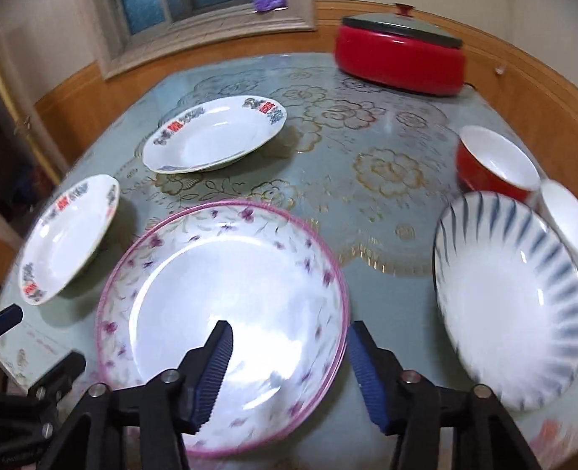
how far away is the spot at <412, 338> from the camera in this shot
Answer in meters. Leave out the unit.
0.173
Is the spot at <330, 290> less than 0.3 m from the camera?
Yep
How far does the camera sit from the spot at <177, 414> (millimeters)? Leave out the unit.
57
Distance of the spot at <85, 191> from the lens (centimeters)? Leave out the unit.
29.0
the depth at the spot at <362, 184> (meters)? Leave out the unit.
0.277
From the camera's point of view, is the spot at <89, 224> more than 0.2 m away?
Yep
